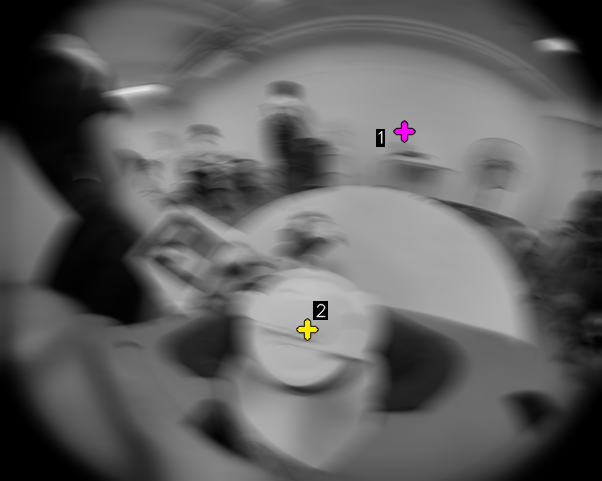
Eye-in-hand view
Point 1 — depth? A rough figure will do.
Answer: Around 1550 millimetres.
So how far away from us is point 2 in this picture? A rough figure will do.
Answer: 66 millimetres or so.
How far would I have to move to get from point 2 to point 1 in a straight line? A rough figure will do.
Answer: 2650 millimetres
